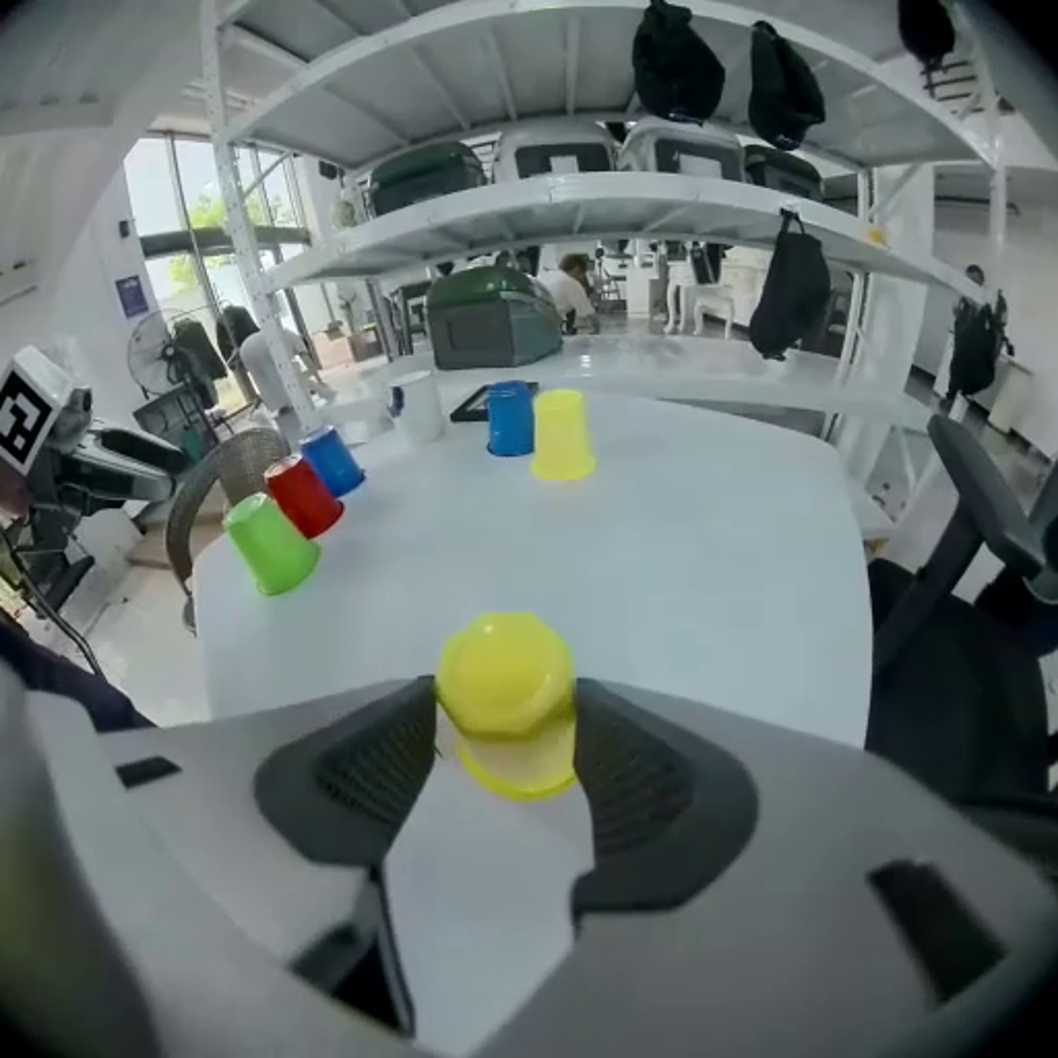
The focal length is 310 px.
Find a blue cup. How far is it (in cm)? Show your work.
Position in the image: (507, 397)
Edge pixels: (511, 383), (511, 455)
Span in pixels = 455 - 383 = 72 px
Real span ≈ 8.4 cm
Depth = focal length * real span / span in pixels = 310 * 8.4 / 72 = 36.2 cm
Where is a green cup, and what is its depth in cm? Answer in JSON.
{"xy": [277, 552], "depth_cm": 24.2}
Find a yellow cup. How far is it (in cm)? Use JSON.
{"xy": [507, 670], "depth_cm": 9.5}
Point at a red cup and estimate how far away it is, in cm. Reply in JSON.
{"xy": [296, 486], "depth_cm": 28.7}
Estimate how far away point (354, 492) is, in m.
0.367
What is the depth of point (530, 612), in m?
0.205
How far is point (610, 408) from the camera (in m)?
0.439
